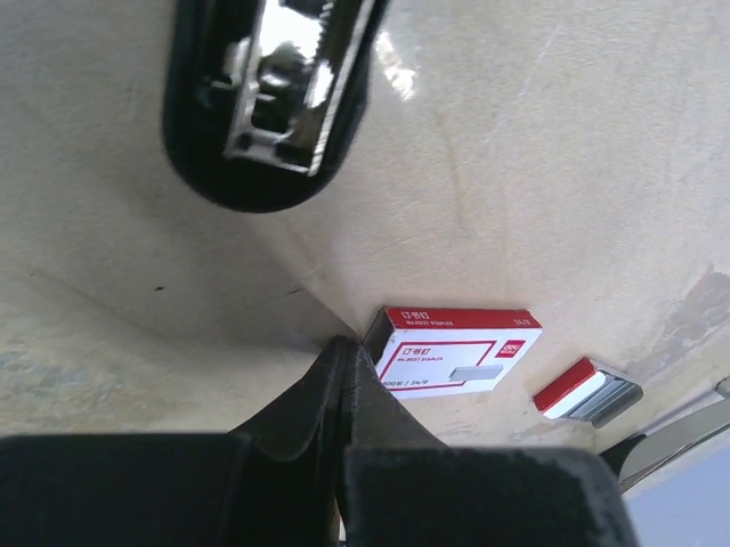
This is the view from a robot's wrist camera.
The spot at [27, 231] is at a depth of 8.8 centimeters.
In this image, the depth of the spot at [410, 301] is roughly 14.6 centimeters.
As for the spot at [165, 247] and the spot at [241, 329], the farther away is the spot at [241, 329].
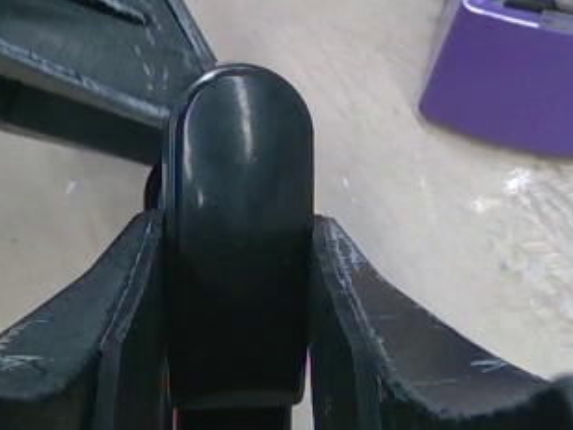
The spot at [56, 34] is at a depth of 17.3 centimeters.
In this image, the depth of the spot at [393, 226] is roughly 31.6 centimeters.
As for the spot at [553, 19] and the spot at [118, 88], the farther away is the spot at [553, 19].
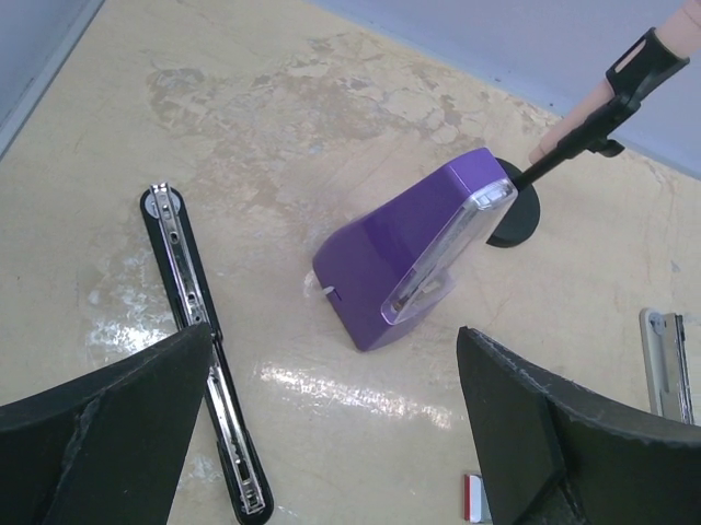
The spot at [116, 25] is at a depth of 42.7 centimeters.
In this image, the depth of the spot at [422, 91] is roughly 53.8 centimeters.
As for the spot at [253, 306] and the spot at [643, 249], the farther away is the spot at [643, 249].
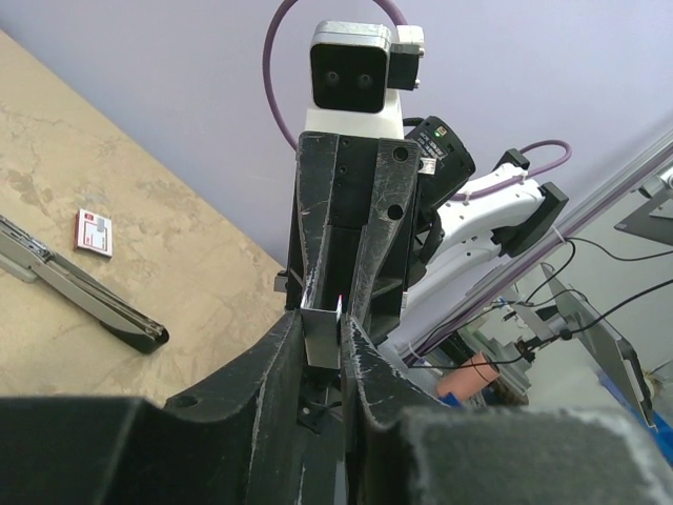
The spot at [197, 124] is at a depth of 76.2 centimeters.
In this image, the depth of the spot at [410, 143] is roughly 21.1 centimeters.
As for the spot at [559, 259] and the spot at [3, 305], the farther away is the spot at [559, 259].
